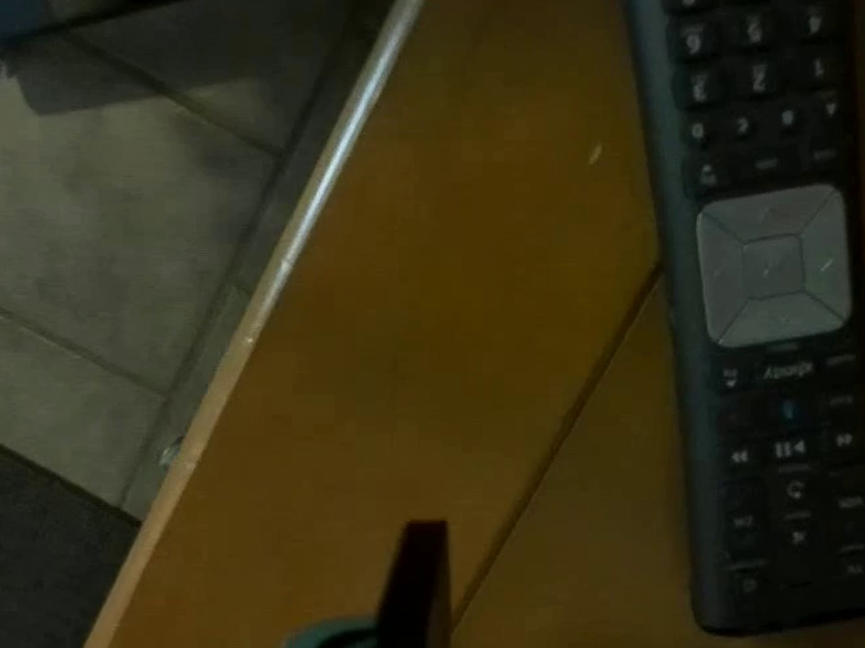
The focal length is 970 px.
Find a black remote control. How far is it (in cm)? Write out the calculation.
Pixel: (783, 452)
Endpoints: (666, 294), (860, 278)
Span in pixels = sqrt((860 - 666)^2 + (294 - 278)^2) = 195 px
Actual span: about 4.5 cm
Depth = focal length * actual span / span in pixels = 970 * 4.5 / 195 = 22.4 cm
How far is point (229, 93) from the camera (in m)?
1.03
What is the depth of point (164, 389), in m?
1.11
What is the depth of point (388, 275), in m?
0.24
